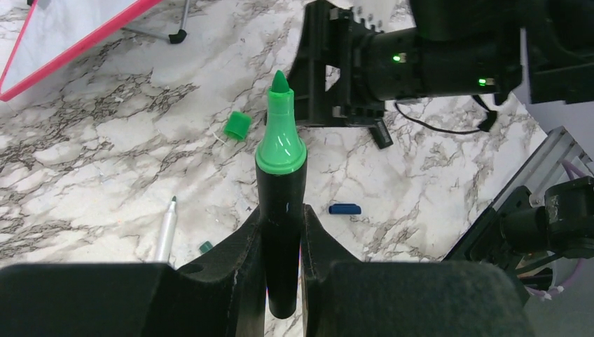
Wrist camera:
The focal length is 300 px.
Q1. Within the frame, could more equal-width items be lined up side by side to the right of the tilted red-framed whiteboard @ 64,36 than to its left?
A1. Yes

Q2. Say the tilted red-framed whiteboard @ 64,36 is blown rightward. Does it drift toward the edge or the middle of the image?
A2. The middle

